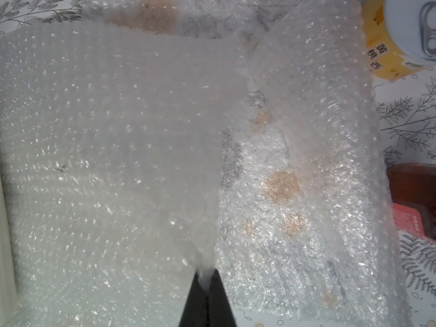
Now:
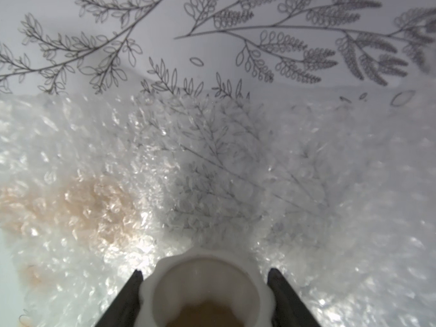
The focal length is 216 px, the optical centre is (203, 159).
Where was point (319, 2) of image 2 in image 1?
[42, 2]
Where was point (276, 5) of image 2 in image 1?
[27, 6]
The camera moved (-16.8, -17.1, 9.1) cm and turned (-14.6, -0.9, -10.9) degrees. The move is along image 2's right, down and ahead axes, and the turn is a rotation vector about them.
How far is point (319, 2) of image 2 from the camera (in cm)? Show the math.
Match in image 1: (42, 2)
Lens distortion: small, but non-square pixels can throw off triangulation
Depth by eye: about 8.1 cm
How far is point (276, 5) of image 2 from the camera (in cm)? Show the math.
Match in image 1: (27, 6)
Lens distortion: small, but non-square pixels can throw off triangulation
Depth by eye: about 8.2 cm
